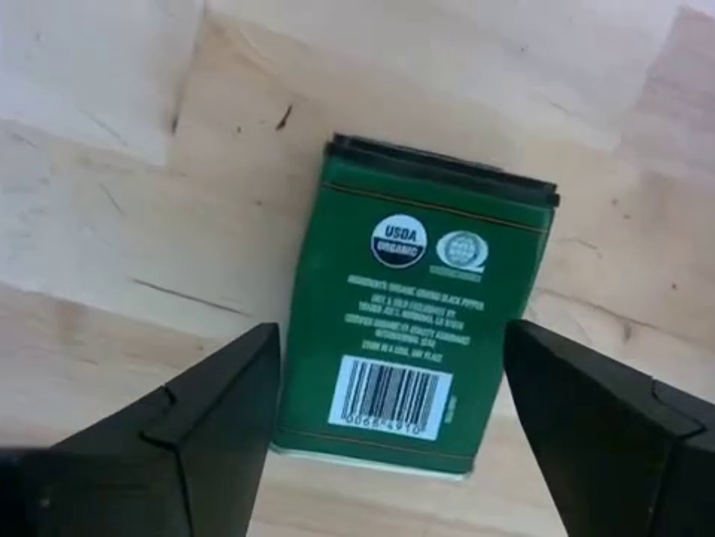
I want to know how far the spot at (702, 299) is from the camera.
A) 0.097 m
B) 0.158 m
B) 0.158 m
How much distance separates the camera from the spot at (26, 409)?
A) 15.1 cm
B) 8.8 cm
A) 15.1 cm
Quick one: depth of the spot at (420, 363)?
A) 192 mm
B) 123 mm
B) 123 mm
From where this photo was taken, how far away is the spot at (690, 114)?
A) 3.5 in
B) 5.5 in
B) 5.5 in
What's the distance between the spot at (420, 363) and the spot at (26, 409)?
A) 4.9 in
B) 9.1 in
A) 4.9 in
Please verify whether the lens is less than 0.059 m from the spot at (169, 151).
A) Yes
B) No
B) No
